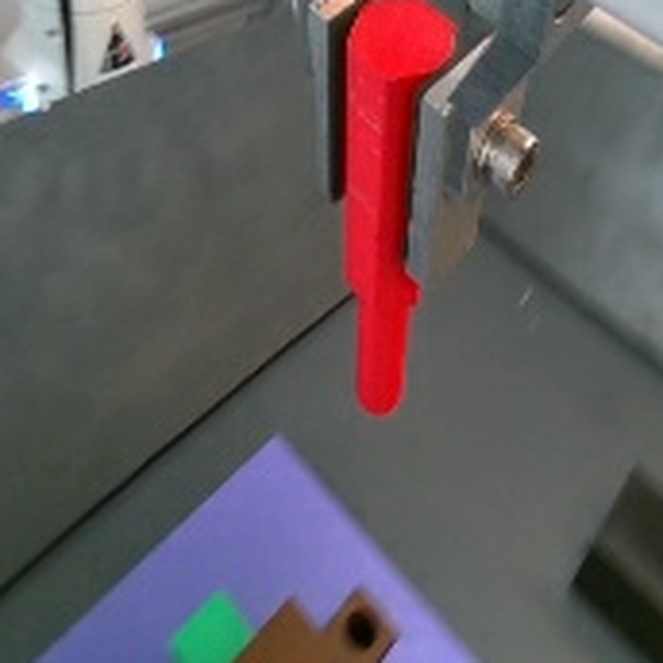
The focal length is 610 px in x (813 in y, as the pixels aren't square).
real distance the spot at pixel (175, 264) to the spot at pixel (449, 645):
0.29 meters
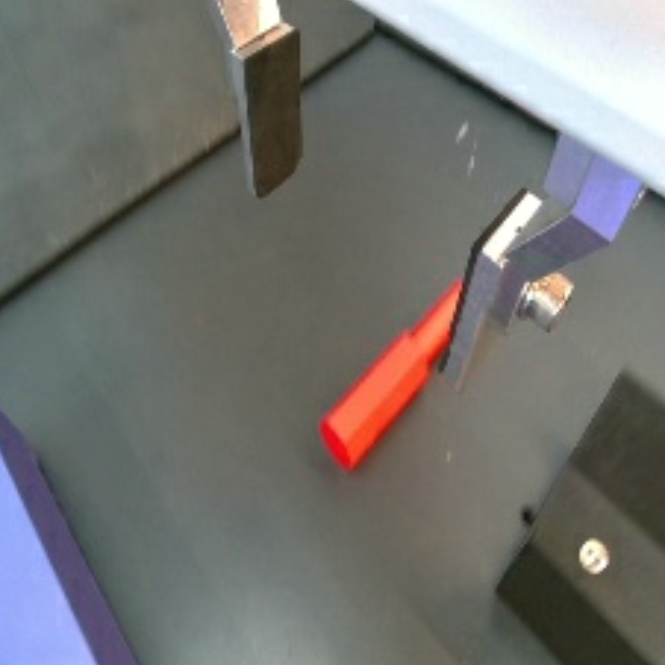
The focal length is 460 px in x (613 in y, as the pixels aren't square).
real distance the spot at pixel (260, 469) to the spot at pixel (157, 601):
0.06 meters
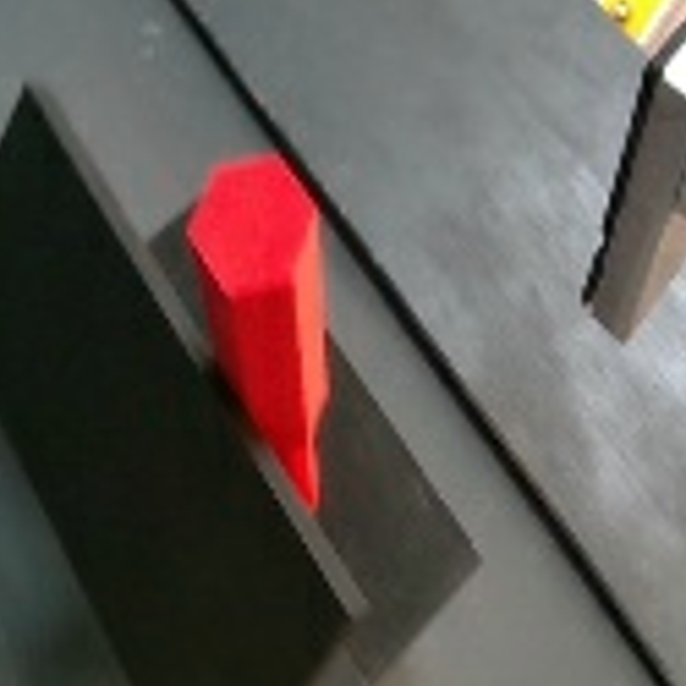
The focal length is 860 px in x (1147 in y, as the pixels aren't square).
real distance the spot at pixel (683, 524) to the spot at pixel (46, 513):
0.28 meters
